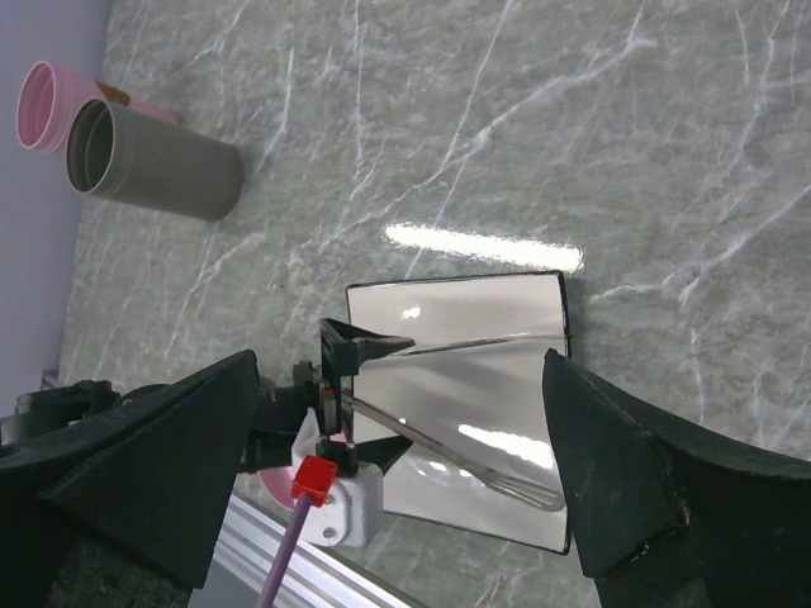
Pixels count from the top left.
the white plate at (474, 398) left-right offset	Right by 5.5 cm.
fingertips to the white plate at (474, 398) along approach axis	12.9 cm.
